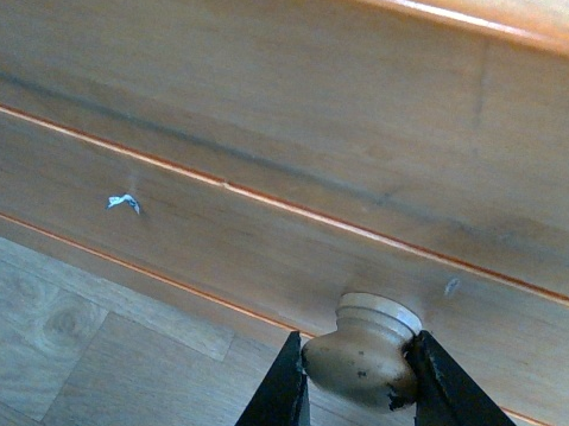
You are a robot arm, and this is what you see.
What's the as-the-crow-flies distance from pixel x=342, y=287 to pixel x=220, y=75, in cm? Tell me briefly.
In the real scene, pixel x=342, y=287 and pixel x=220, y=75 are separated by 5.0 cm, point to point.
distance camera pixel x=352, y=81
Give it in cm. Tell me briefly.
Relative to the camera, pixel x=352, y=81 sits at a depth of 6.1 cm.
Report the point-to-point distance between pixel x=43, y=315 and pixel x=352, y=81. Give it in cm. Tell me briefly.
The Euclidean distance from pixel x=43, y=315 to pixel x=352, y=81 measures 46.8 cm.
Judging by depth only, is pixel x=43, y=315 nearer to the viewer than pixel x=342, y=287? Reply YES or NO.
NO
How far would I have to move to get from pixel x=255, y=209 to pixel x=441, y=320 in a straight line, in cm? Tell me briefly.
The distance from pixel x=255, y=209 to pixel x=441, y=320 is 4.3 cm.
Okay, pixel x=441, y=320 versus pixel x=406, y=178: which one's closer to the camera? Tell me briefly.
Looking at pixel x=441, y=320 and pixel x=406, y=178, the camera sits closer to pixel x=406, y=178.
